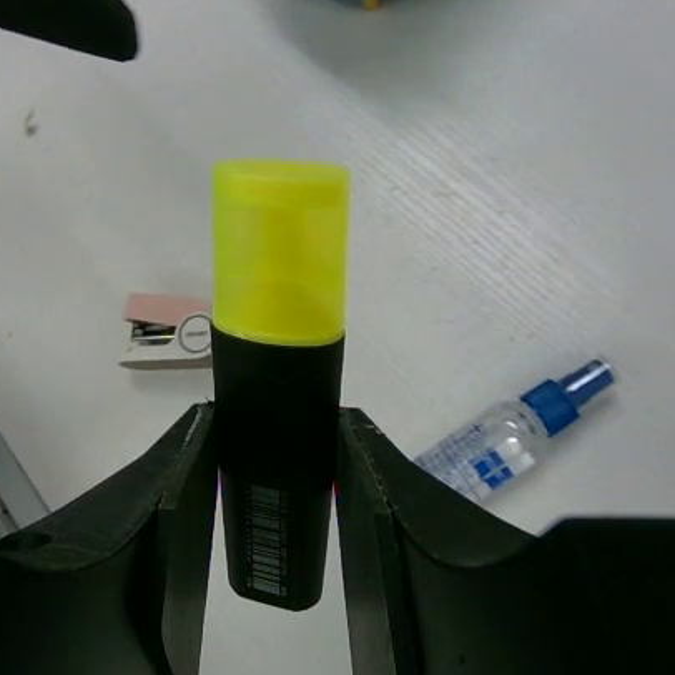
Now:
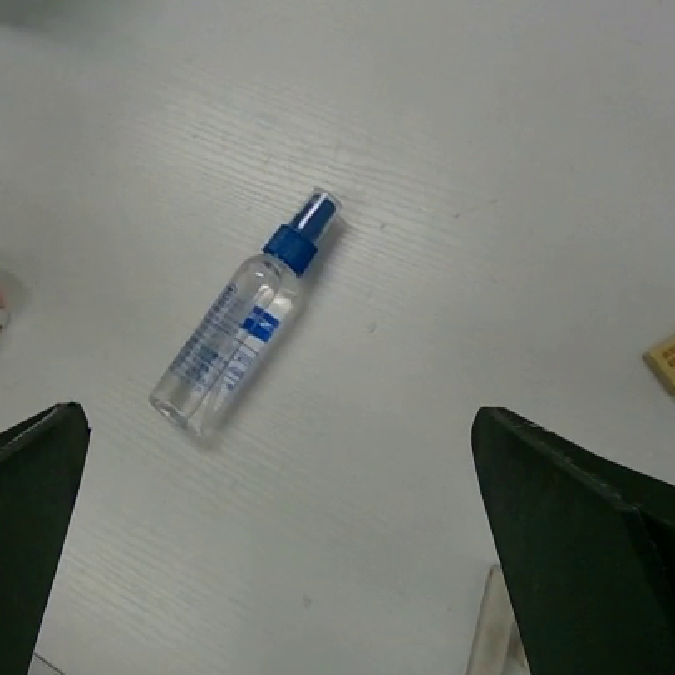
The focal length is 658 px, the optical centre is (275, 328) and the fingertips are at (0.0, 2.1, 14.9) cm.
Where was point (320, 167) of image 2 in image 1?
[602, 324]
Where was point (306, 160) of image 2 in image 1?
[590, 312]
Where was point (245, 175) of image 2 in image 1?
[518, 303]
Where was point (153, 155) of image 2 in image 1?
[427, 246]
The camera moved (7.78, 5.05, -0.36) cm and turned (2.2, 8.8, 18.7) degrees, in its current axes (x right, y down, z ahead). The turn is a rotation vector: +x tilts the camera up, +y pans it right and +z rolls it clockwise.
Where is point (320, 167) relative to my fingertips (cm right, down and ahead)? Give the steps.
Same point in image 1: (602, 324)
Lens distortion: small
With the camera's turn undone = (602, 324) rotated by (-2.2, -8.8, -18.7) degrees = (472, 266)
Shift in x = 472 − 320 = 152 px
Pixels from centre = 472 − 275 = 197 px
Depth = (focal length × move right − pixels from centre × move ahead) ÷ shift = (658 × 7.78 − 197 × (-0.36)) ÷ 152 = (5119.24 − (-70.92)) ÷ 152 = 5190.16 ÷ 152 = 34.1 cm
Right of the camera = (x − centre x) × depth ÷ focal length = (320 − 275) × 34.1 ÷ 658 = 2.3 cm
Down from the camera = (y − centre y) × depth ÷ focal length = (167 − 328) × 34.1 ÷ 658 = -8.3 cm
From the fingertips = (right, down, depth) − fingertips = (2.3, -8.3, 34.1) − (0.0, 2.1, 14.9) = (2.3, -10.4, 19.2) cm
Between the fingers? no
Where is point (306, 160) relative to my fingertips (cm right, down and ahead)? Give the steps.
Same point in image 1: (590, 312)
Lens distortion: small
With the camera's turn undone = (590, 312) rotated by (-2.2, -8.8, -18.7) degrees = (458, 259)
Shift in x = 458 − 306 = 152 px
Pixels from centre = 458 − 275 = 183 px
Depth = (focal length × move right − pixels from centre × move ahead) ÷ shift = (658 × 7.78 − 183 × (-0.36)) ÷ 152 = (5119.24 − (-65.88)) ÷ 152 = 5185.12 ÷ 152 = 34.1 cm
Right of the camera = (x − centre x) × depth ÷ focal length = (306 − 275) × 34.1 ÷ 658 = 1.6 cm
Down from the camera = (y − centre y) × depth ÷ focal length = (160 − 328) × 34.1 ÷ 658 = -8.7 cm
From the fingertips = (right, down, depth) − fingertips = (1.6, -8.7, 34.1) − (0.0, 2.1, 14.9) = (1.6, -10.8, 19.2) cm
Between the fingers? no
